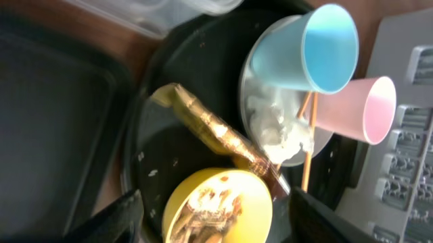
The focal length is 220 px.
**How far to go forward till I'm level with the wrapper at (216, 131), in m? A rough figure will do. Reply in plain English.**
Projected onto the approach axis, the distance from the fingertips to the wrapper at (216, 131) comes to 0.11m.

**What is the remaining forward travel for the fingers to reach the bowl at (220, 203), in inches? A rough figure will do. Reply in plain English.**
The approach-axis offset between the TCP and the bowl at (220, 203) is 4in.

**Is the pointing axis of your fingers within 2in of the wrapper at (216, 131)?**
Yes

